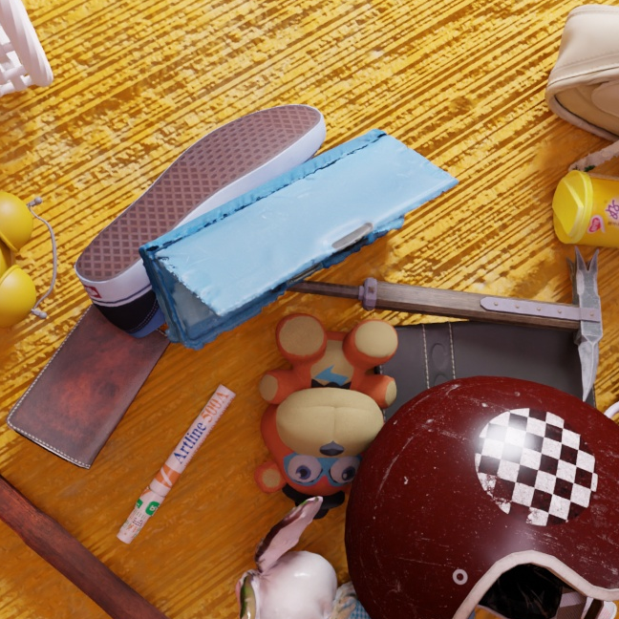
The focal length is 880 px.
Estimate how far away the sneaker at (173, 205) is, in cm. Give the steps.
Edges: (304, 105), (109, 322)
Actual size parallel to the image plane ~ 24.0 cm
Size in the image = sqrt((304 - 109)**2 + (322 - 105)**2) = 292 px
Distance = focal length * actual size / size in the image = 880 * 24.0 / 292 = 72.3 cm
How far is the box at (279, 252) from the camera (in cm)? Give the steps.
Edges: (168, 335), (443, 170)
Actual size parallel to the image plane ~ 24.6 cm
Size in the image = sqrt((443 - 168)**2 + (335 - 170)**2) = 321 px
Distance = focal length * actual size / size in the image = 880 * 24.6 / 321 = 67.4 cm
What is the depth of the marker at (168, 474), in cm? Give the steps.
Edges: (228, 389), (121, 541)
Actual size parallel to the image plane ~ 15.3 cm
Size in the image = sqrt((228 - 121)**2 + (541 - 389)**2) = 186 px
Distance = focal length * actual size / size in the image = 880 * 15.3 / 186 = 72.4 cm
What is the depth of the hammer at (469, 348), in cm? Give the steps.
Edges: (291, 289), (601, 317)
Actual size parallel to the image plane ~ 27.2 cm
Size in the image = sqrt((601 - 291)**2 + (317 - 289)**2) = 311 px
Distance = focal length * actual size / size in the image = 880 * 27.2 / 311 = 77.0 cm
